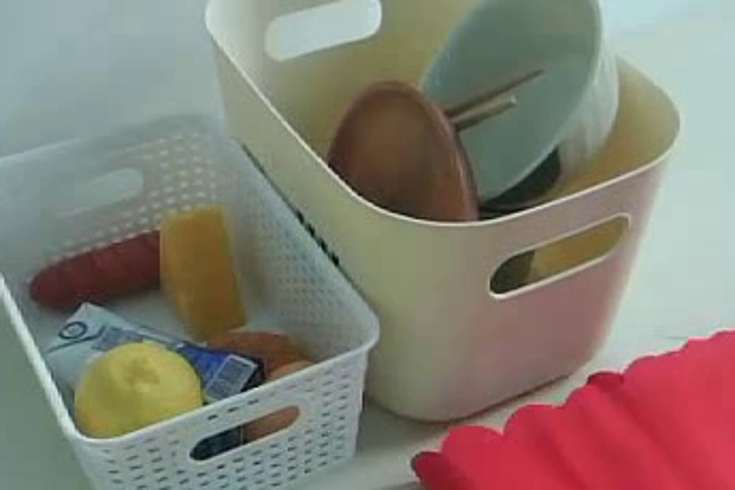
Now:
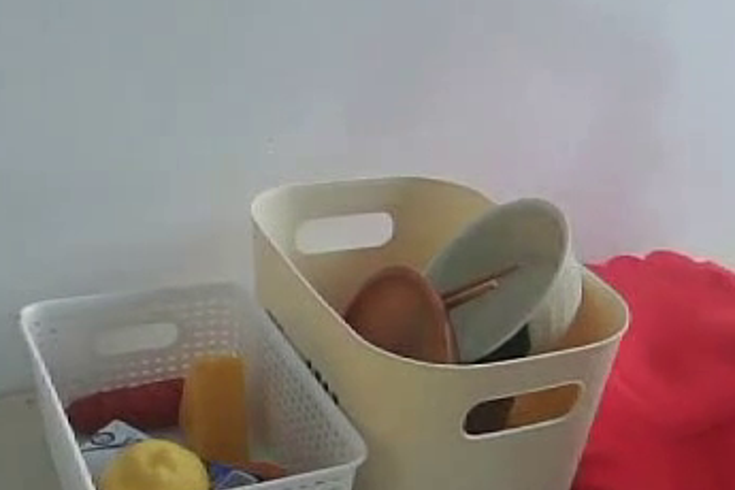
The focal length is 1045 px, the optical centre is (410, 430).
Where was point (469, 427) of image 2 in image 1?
[497, 285]
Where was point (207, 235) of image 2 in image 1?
[161, 51]
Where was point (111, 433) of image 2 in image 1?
[82, 322]
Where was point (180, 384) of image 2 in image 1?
[155, 241]
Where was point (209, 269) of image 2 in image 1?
[170, 92]
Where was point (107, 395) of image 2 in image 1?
[73, 262]
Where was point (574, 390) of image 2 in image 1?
[619, 224]
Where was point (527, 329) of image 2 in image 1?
[557, 152]
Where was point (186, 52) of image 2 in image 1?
out of view
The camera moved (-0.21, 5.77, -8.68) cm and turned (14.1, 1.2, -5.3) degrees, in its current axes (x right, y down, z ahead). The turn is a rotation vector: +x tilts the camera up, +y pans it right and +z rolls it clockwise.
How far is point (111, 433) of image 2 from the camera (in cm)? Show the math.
Match in image 1: (82, 322)
Lens distortion: small
Corrected for the turn = (82, 322) rotated by (-14.1, -1.2, 5.3) degrees = (57, 549)
Shift in y = 549 - 433 = 116 px
Pixels from centre = 549 - 430 = 119 px
Depth = (focal length * move down - pixels from centre * move ahead) / shift = (1045 * 5.77 - 119 * (-8.68)) / 116 = (6029.65 - (-1032.92)) / 116 = 7062.57 / 116 = 60.9 cm
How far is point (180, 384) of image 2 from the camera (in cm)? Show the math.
Match in image 1: (155, 241)
Lens distortion: small
Corrected for the turn = (155, 241) rotated by (-14.1, -1.2, 5.3) degrees = (143, 476)
Shift in y = 476 - 384 = 92 px
Pixels from centre = 476 - 430 = 46 px
Depth = (focal length * move down - pixels from centre * move ahead) / shift = (1045 * 5.77 - 46 * (-8.68)) / 92 = (6029.65 - (-399.28)) / 92 = 6428.93 / 92 = 69.9 cm
